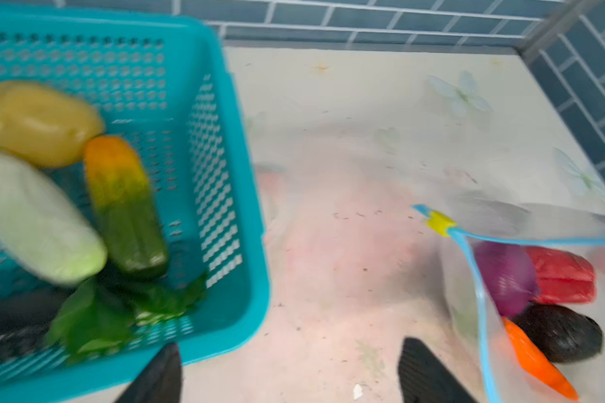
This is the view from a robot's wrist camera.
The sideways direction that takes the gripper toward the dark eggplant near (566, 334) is right.
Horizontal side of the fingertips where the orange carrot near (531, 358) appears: right
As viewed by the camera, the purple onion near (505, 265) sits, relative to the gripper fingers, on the right.
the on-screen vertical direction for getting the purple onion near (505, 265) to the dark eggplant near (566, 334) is down
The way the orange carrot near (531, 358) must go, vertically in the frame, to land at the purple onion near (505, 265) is up.
